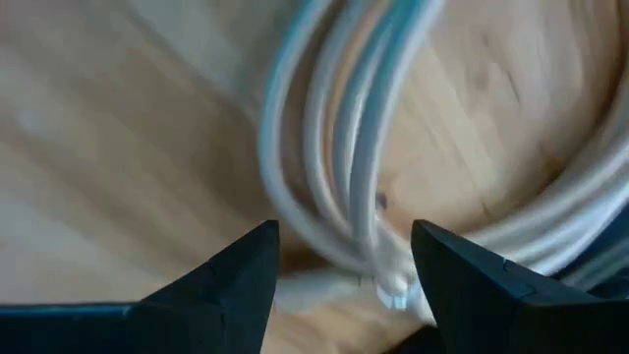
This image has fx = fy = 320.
Which is farther away in this picture, the point at (74, 249) or the point at (13, 50)? Answer: the point at (74, 249)
Which is farther away in this picture, the point at (498, 298) or the point at (130, 66)? Answer: the point at (130, 66)
Which is farther away in this picture, the point at (495, 234) or the point at (469, 330)? Answer: the point at (495, 234)
How far back from the lens is the point at (190, 95)? Answer: about 9.3 cm
dist the point at (469, 330) to the point at (130, 66)? Answer: about 10.9 cm
